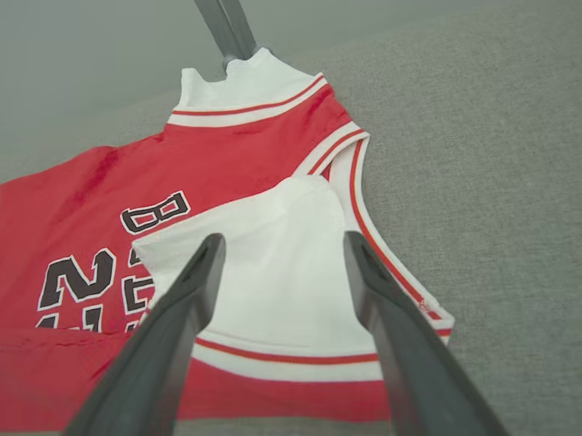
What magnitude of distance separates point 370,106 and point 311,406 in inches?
8.53

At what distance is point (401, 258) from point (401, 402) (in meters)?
0.13

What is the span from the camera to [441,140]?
215mm

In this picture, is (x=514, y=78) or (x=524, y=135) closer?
(x=524, y=135)

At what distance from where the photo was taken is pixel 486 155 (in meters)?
0.20

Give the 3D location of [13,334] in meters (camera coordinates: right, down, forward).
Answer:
(-0.224, 0.095, 0.219)

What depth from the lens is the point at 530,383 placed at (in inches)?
5.58

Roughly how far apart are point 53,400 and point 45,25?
0.70 metres

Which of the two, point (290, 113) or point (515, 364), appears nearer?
point (515, 364)

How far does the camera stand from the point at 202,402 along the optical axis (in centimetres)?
16.5

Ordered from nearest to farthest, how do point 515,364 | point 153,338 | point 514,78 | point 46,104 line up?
1. point 153,338
2. point 515,364
3. point 514,78
4. point 46,104

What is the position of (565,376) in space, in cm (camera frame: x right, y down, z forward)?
(12.6, 7.3, 14.0)

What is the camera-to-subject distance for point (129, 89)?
670mm

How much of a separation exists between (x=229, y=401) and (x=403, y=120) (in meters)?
0.22

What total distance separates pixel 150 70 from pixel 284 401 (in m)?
0.71

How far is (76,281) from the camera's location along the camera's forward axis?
235mm

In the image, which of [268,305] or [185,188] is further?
[185,188]

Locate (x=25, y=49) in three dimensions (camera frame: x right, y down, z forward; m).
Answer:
(-0.569, -0.363, 0.579)

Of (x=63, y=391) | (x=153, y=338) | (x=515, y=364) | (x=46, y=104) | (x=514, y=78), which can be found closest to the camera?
(x=153, y=338)

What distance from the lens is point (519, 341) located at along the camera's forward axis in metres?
0.15

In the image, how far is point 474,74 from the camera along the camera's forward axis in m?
0.24

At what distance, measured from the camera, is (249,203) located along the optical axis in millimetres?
203

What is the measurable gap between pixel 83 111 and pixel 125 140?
56.8 centimetres
